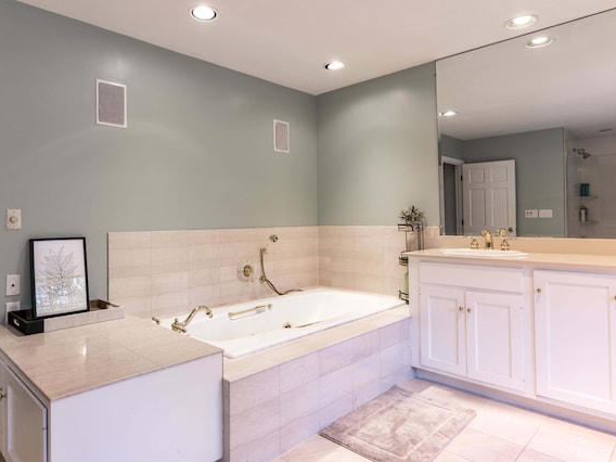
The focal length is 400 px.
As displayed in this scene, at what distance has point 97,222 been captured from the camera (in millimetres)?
2627

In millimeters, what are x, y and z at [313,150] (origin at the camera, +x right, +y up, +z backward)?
(62, 837, -4145)

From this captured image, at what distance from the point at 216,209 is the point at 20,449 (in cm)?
201

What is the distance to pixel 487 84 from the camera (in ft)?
10.2

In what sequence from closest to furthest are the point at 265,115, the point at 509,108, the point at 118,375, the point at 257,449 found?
the point at 118,375 < the point at 257,449 < the point at 509,108 < the point at 265,115

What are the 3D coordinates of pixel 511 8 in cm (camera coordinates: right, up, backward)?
(123, 135, -243)

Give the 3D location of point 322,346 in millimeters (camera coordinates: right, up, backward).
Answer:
(84, -662, -2293)

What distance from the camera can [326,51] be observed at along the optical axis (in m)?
3.06

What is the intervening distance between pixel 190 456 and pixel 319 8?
2507 mm

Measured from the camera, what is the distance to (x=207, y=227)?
3.22 m

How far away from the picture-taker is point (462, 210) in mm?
3224

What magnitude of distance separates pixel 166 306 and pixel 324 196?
192 cm

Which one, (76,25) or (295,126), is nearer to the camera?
(76,25)

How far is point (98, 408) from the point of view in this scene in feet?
4.88

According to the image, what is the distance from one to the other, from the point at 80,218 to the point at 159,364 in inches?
53.4

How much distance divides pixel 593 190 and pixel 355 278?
6.60 feet

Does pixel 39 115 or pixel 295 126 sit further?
pixel 295 126

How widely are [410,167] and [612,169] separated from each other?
4.64ft

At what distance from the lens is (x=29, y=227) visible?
7.78 feet

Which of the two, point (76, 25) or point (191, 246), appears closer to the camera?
point (76, 25)

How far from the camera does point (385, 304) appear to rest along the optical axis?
3.30 metres

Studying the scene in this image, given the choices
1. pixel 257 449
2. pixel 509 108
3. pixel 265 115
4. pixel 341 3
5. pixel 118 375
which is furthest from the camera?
pixel 265 115

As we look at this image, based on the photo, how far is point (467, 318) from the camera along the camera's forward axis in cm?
268
